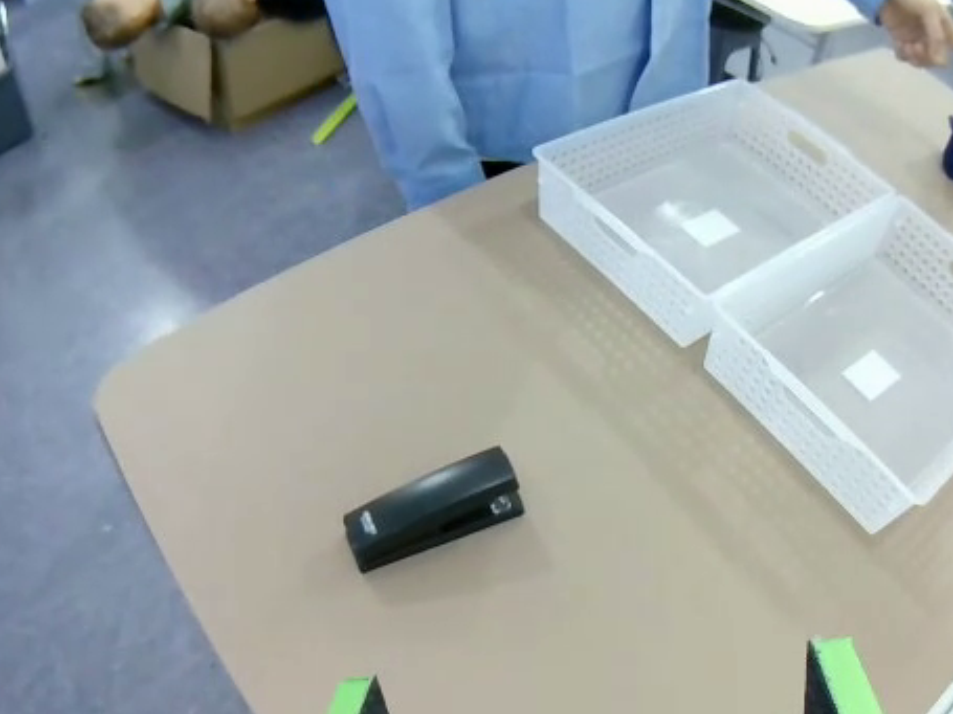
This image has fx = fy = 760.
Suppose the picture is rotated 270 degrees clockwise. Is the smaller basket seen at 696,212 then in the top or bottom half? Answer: top
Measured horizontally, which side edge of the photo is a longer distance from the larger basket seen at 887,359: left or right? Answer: left
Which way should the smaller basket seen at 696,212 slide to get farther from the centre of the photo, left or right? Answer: right
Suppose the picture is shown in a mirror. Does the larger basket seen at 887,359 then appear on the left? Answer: yes
